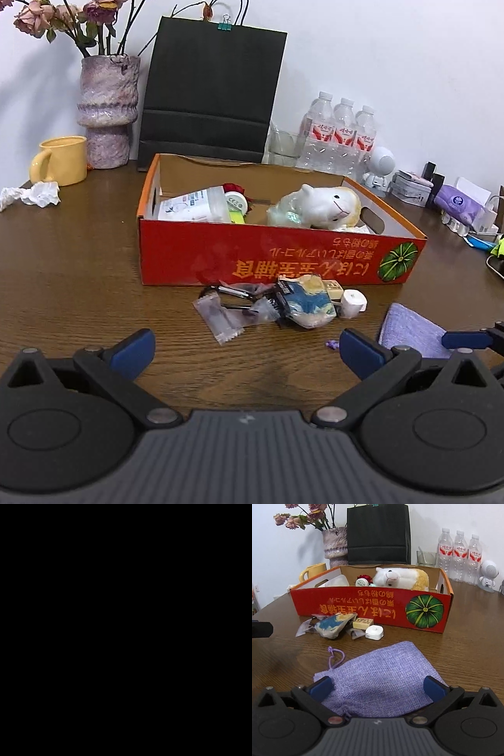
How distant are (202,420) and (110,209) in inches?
15.63

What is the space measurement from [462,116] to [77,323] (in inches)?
44.06

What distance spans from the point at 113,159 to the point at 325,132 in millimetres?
483

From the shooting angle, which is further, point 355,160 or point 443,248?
point 355,160

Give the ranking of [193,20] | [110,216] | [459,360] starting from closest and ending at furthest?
[459,360], [110,216], [193,20]

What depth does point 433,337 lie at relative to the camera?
0.848 feet

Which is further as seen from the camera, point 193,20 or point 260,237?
point 193,20

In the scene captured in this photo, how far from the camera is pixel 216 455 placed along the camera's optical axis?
45 millimetres

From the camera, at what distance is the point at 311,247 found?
10.92 inches

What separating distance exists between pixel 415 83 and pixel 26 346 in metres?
0.982

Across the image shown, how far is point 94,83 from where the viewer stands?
1.390ft

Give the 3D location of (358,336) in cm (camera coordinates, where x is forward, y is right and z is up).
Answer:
(12.2, 4.9, -3.8)

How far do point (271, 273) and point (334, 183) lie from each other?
0.291 meters

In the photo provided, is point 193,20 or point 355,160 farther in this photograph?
point 355,160

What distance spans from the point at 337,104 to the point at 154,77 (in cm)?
44.9

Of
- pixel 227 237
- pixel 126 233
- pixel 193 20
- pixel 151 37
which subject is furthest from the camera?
pixel 151 37

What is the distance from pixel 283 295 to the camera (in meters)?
0.250

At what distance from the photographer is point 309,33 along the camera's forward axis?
54.4 cm

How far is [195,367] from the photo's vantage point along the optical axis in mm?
199

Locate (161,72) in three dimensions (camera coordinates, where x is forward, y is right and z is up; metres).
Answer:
(0.457, -0.171, 0.345)

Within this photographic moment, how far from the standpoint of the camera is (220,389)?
187mm

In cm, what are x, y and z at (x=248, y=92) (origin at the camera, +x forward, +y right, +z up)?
(50.7, -0.6, 31.3)

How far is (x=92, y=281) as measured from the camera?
252 millimetres
